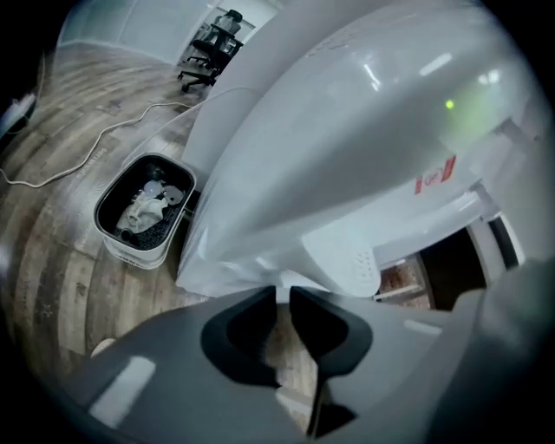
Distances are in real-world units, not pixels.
How far would I have to move to get from pixel (216, 127) to pixel (158, 223) in a straight line?
Looks like 0.249 metres.

What's the range from the camera to pixel (202, 144)?
Somewhere near 0.260 metres.

How much more remote from the camera is pixel (179, 154) than pixel (228, 115)?
Depth difference is 0.281 metres.

am i right that pixel (158, 223) is further from camera than pixel (197, 181)
Nope

Estimate depth: pixel (216, 127).
Around 0.229 metres.

